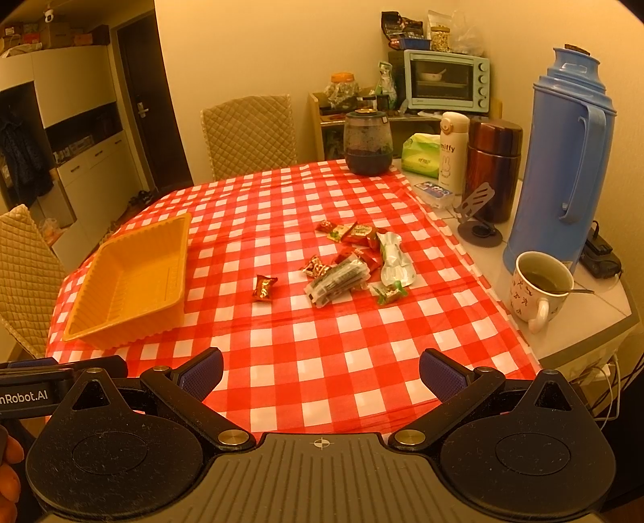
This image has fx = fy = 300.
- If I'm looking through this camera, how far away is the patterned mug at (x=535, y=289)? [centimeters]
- 29.2 cm
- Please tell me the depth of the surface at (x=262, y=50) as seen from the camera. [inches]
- 47.9 in
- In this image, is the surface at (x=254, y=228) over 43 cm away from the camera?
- Yep
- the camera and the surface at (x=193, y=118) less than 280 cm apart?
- Yep
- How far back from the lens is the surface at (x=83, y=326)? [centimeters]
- 36.1 cm
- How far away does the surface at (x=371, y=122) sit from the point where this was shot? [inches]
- 26.2 in
